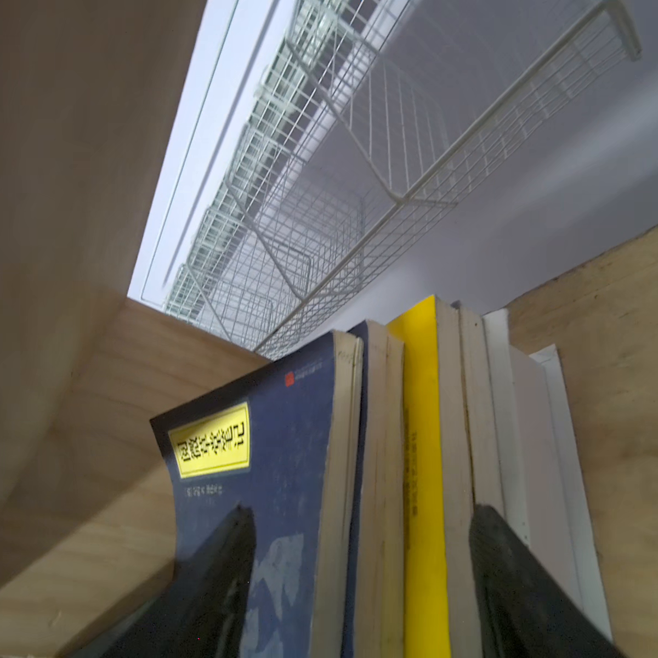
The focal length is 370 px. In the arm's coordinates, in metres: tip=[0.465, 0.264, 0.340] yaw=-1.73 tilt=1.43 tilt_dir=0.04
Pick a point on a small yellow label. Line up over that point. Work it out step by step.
Small yellow label: at (213, 442)
Spot straight below the gripper: (601, 601)
Offset right in the picture ≈ -0.117 m
Offset up in the picture ≈ 0.076 m
Picture right, in the arm's axes = (cos(yaw), sin(yaw)) = (cos(-1.73), sin(-1.73)) = (-0.159, -0.987)
Picture up, in the arm's axes = (-sin(yaw), cos(yaw)) = (0.987, -0.159)
Move = offset right · picture right + offset up · picture up = -0.117 · (-0.159, -0.987) + 0.076 · (0.987, -0.159) = (0.094, 0.103) m
New position = tip + move = (0.465, 0.264) + (0.094, 0.103) = (0.559, 0.367) m
Length of the move = √(0.094² + 0.103²) = 0.139 m
Lined up before the move (within 0.02 m)? 0.139 ≥ 0.02, so no
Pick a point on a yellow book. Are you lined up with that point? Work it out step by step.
Yellow book: at (432, 497)
Spot straight below the gripper: (601, 601)
Offset right in the picture ≈ -0.007 m
Offset up in the picture ≈ 0.020 m
Picture right, in the arm's axes = (cos(yaw), sin(yaw)) = (cos(-1.73), sin(-1.73)) = (-0.159, -0.987)
Picture up, in the arm's axes = (-sin(yaw), cos(yaw)) = (0.987, -0.159)
Move = offset right · picture right + offset up · picture up = -0.007 · (-0.159, -0.987) + 0.020 · (0.987, -0.159) = (0.021, 0.004) m
New position = tip + move = (0.465, 0.264) + (0.021, 0.004) = (0.486, 0.268) m
Length of the move = √(0.021² + 0.004²) = 0.021 m
Lined up (within 0.02 m)? 0.021 ≥ 0.02, so no
